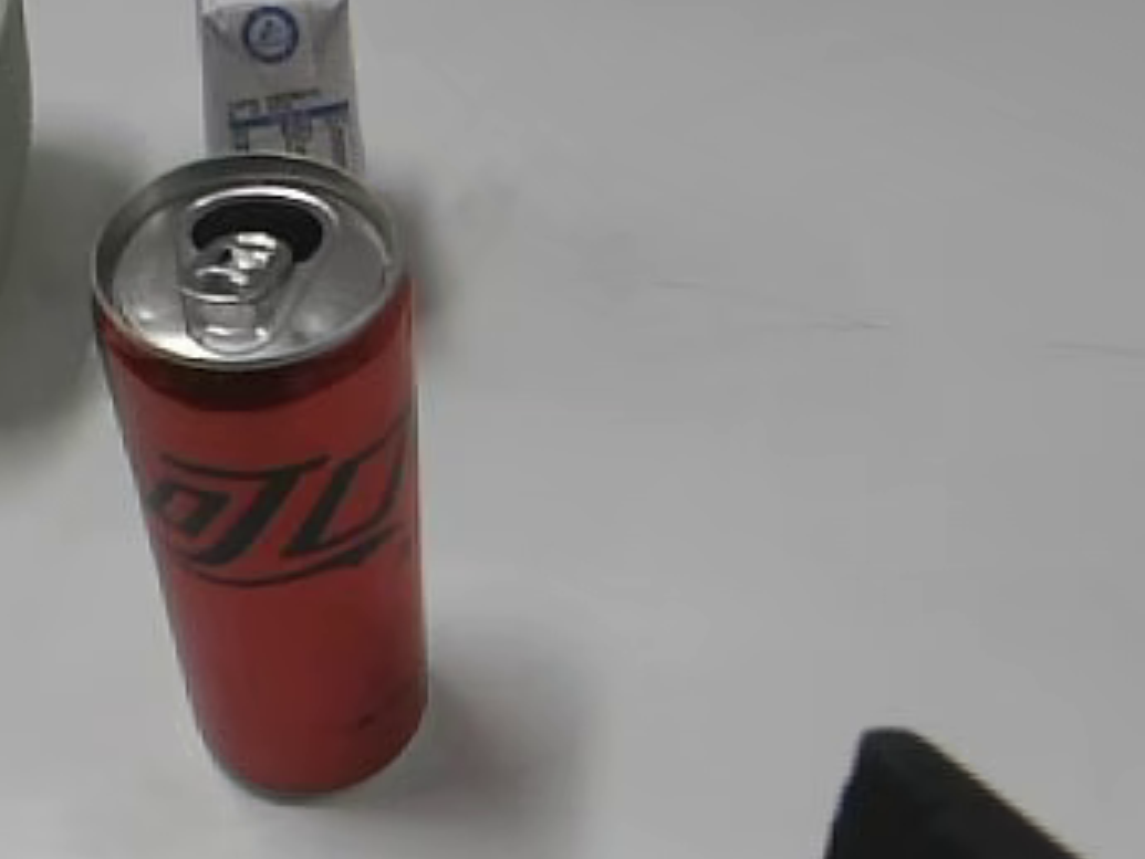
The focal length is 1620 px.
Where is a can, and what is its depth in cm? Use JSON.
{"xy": [253, 290], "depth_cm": 26.5}
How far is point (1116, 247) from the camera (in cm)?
48.5
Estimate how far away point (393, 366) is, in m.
0.276
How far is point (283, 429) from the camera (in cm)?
26.7
